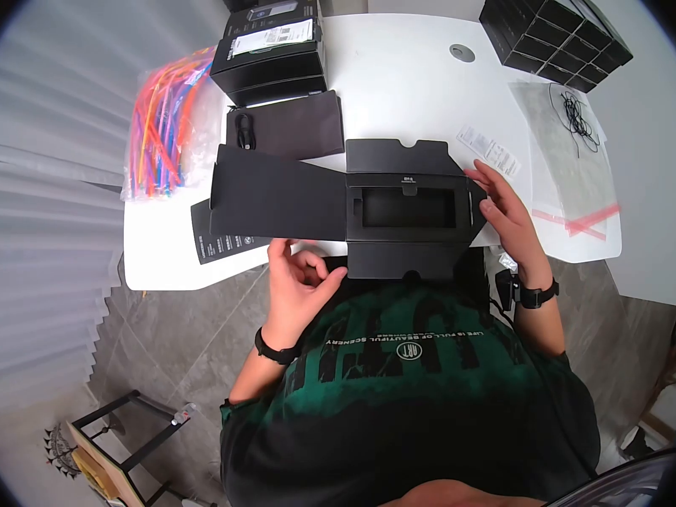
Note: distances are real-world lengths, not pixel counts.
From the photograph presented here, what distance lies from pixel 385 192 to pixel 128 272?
0.573 metres

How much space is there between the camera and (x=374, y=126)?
404mm

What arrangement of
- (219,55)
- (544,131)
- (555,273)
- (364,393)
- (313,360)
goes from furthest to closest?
(555,273), (544,131), (219,55), (313,360), (364,393)

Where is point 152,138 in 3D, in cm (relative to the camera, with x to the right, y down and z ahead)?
(-37.6, -23.6, 39.1)

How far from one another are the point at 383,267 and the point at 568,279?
1381 mm

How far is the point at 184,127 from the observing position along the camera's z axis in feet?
1.342

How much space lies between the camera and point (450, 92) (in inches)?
15.33

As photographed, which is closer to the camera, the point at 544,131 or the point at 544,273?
the point at 544,273

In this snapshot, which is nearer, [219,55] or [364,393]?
[364,393]

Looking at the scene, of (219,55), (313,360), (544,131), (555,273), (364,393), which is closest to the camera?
(364,393)

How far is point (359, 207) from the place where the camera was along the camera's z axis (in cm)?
36.0

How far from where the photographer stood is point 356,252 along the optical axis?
34.8 cm

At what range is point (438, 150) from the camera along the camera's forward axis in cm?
32.6

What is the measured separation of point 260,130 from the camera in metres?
0.404

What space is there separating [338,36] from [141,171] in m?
0.499

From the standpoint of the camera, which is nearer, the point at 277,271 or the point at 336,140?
the point at 277,271

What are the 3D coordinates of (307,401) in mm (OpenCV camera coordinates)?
(-31, 152, 235)

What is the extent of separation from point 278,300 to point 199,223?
0.182m

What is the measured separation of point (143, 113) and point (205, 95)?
144 mm

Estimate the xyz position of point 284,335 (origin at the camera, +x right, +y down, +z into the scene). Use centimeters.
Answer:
(-7.4, 11.5, 34.7)

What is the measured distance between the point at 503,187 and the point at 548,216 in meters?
0.192

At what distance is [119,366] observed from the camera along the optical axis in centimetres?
119.8

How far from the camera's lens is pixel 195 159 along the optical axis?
0.412 m
